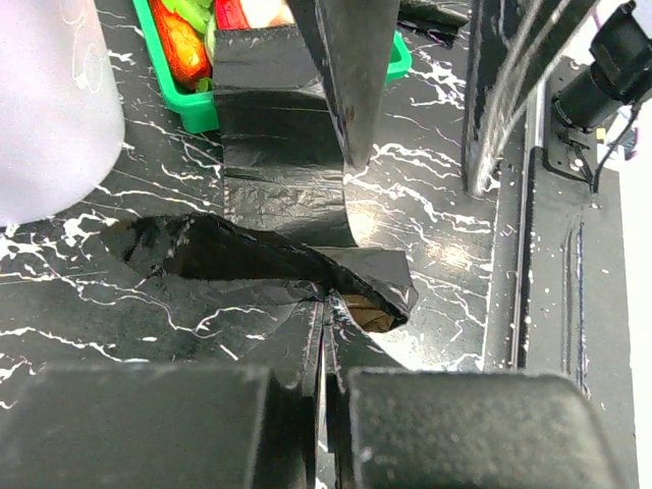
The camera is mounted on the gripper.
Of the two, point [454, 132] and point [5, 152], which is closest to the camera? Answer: point [5, 152]
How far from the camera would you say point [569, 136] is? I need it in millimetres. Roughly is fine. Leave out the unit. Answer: 492
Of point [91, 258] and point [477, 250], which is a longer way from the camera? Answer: point [477, 250]
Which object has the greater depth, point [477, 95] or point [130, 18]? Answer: point [130, 18]
